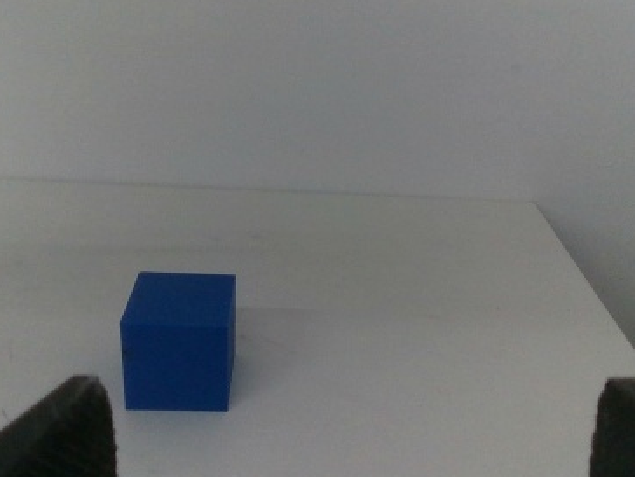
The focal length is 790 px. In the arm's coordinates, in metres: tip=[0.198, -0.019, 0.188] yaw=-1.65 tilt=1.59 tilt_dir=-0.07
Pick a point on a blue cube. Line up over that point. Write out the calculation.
Blue cube: pixel (178, 320)
Going straight down, the gripper lands: below the picture
Error right in the picture ≈ -0.070 m
Error up in the picture ≈ 0.234 m
Picture right, in the arm's axes = (cos(yaw), sin(yaw)) = (cos(-1.65), sin(-1.65)) = (-0.079, -0.997)
Picture up, in the arm's axes = (-sin(yaw), cos(yaw)) = (0.997, -0.079)
Move = error right × picture right + error up × picture up = -0.070 × (-0.079, -0.997) + 0.234 × (0.997, -0.079) = (0.239, 0.051) m
Target = tip + move = (0.198, -0.019) + (0.239, 0.051) = (0.437, 0.032) m
Distance to move = √(0.239² + 0.051²) = 0.244 m
Already lined up (within 0.02 m)? 0.244 ≥ 0.02, so no
